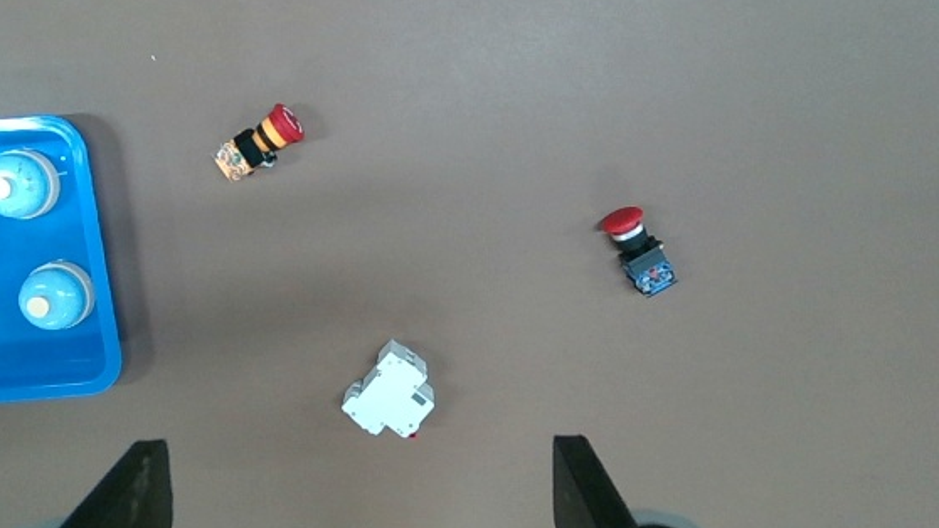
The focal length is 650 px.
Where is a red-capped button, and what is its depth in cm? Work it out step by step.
Pixel: (623, 219)
Opposite edges: (605, 229), (641, 211)
Size in pixels = sqrt((641 - 605)^2 + (229 - 211)^2) = 40 px
Actual size ≈ 3.5 cm
Depth = focal length * actual size / size in pixels = 650 * 3.5 / 40 = 56.9 cm
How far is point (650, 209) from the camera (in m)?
0.60
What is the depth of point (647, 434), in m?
0.64
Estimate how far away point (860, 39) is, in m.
0.57
